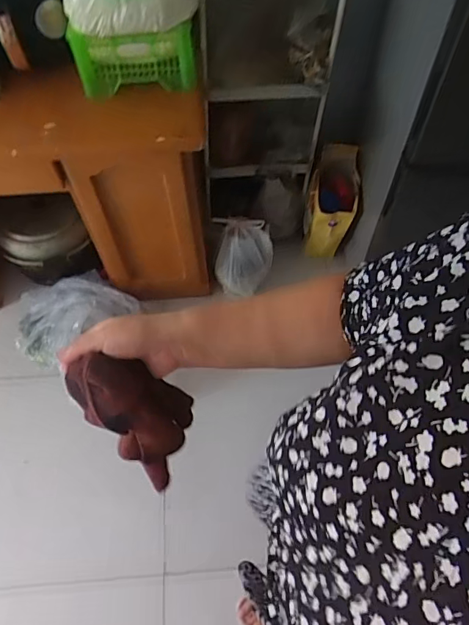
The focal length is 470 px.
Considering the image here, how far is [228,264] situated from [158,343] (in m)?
1.059

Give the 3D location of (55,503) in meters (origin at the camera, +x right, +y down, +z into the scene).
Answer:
(-0.552, 0.587, 1.445)

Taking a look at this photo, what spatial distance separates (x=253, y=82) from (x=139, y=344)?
106.0 cm

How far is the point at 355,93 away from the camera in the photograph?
1.393m

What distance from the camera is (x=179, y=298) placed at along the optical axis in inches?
65.21

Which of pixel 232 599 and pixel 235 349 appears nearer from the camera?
pixel 235 349

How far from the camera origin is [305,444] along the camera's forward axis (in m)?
0.333

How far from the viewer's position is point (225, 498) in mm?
1377

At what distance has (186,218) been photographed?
4.319 ft

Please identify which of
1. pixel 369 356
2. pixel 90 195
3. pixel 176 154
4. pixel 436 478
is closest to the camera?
pixel 436 478

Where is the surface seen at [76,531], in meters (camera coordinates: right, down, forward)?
(-0.488, 0.674, 1.445)

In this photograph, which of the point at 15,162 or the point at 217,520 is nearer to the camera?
the point at 15,162

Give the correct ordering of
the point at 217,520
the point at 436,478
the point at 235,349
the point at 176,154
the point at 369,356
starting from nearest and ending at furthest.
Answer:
the point at 436,478 < the point at 369,356 < the point at 235,349 < the point at 176,154 < the point at 217,520

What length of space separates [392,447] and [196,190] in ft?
3.452

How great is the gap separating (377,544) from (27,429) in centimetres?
144.5

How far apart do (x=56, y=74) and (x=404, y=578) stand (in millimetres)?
1308

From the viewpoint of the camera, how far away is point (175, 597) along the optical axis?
4.090ft

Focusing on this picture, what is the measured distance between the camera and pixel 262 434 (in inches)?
56.70

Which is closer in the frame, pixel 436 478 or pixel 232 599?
pixel 436 478

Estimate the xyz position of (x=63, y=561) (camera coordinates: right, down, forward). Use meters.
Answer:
(-0.486, 0.708, 1.333)

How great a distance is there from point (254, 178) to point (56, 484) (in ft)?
3.825

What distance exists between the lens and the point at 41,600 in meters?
1.239

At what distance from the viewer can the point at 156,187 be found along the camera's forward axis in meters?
1.174
